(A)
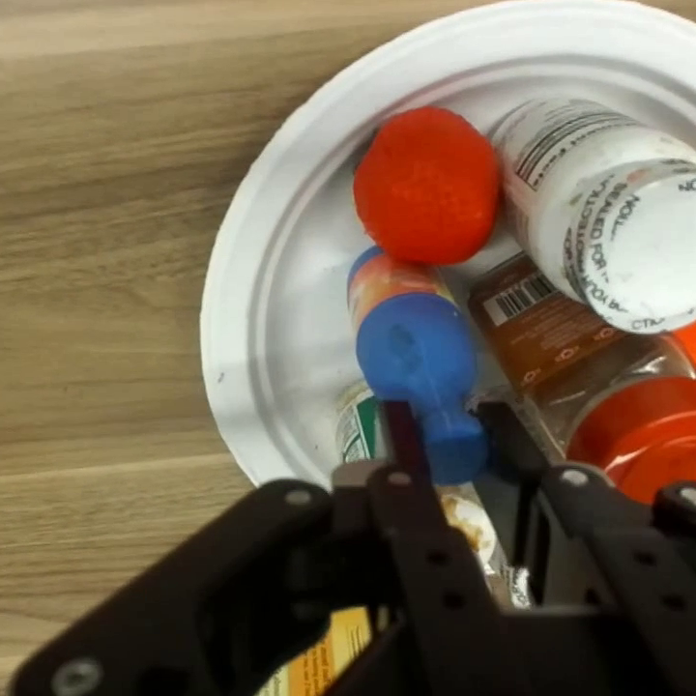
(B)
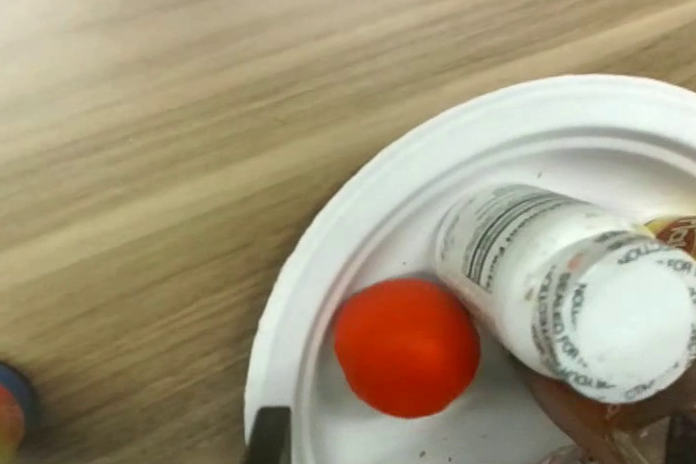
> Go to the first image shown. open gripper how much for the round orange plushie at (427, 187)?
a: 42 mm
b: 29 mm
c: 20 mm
a
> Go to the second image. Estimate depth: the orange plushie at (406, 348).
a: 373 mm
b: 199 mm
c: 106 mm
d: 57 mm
b
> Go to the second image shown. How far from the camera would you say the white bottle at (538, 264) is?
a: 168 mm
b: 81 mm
a
